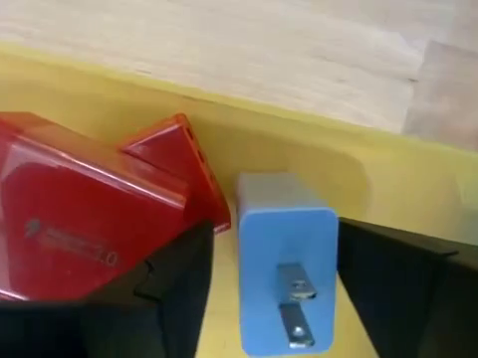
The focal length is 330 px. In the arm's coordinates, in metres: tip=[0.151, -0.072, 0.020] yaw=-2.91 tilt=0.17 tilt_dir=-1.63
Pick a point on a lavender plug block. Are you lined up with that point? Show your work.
Lavender plug block: at (288, 248)
Going straight down, the gripper lands at: (275, 233)
Error right in the picture ≈ 0.000 m
Error up in the picture ≈ 0.005 m (measured parallel to the ground, though from here the point appears below the landing spot)
Picture right, in the arm's axes = (cos(yaw), sin(yaw)) = (cos(-2.91), sin(-2.91)) = (-0.973, -0.230)
Picture up, in the arm's axes = (-sin(yaw), cos(yaw)) = (0.230, -0.973)
Move = error right × picture right + error up × picture up = 0.000 × (-0.973, -0.230) + 0.005 × (0.230, -0.973) = (0.001, -0.005) m
Target = tip + move = (0.151, -0.072) + (0.001, -0.005) = (0.152, -0.077) m
Length of the move = √(0.001² + (-0.005)²) = 0.005 m
Lined up (within 0.02 m)? 0.005 < 0.02, so yes
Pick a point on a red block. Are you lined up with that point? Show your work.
Red block: at (59, 219)
Going straight down, the gripper lands at: (275, 233)
Error right in the picture ≈ -0.061 m
Error up in the picture ≈ 0.012 m
Picture right, in the arm's axes = (cos(yaw), sin(yaw)) = (cos(-2.91), sin(-2.91)) = (-0.973, -0.230)
Picture up, in the arm's axes = (-sin(yaw), cos(yaw)) = (0.230, -0.973)
Move = error right × picture right + error up × picture up = -0.061 × (-0.973, -0.230) + 0.012 × (0.230, -0.973) = (0.062, 0.002) m
Target = tip + move = (0.151, -0.072) + (0.062, 0.002) = (0.213, -0.070) m
Length of the move = √(0.062² + 0.002²) = 0.062 m
Lined up (within 0.02 m)? 0.062 ≥ 0.02, so no
